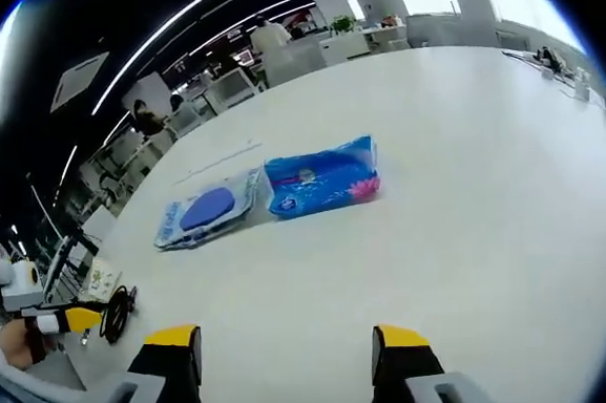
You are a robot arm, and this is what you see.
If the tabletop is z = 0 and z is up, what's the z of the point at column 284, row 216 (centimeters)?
0.0 cm
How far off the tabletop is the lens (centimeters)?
16.4 cm
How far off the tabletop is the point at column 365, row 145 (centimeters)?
3.1 cm
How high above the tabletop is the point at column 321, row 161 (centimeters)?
2.5 cm
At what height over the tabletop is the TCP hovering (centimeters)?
4.1 cm
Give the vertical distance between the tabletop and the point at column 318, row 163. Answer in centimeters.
2.3 cm
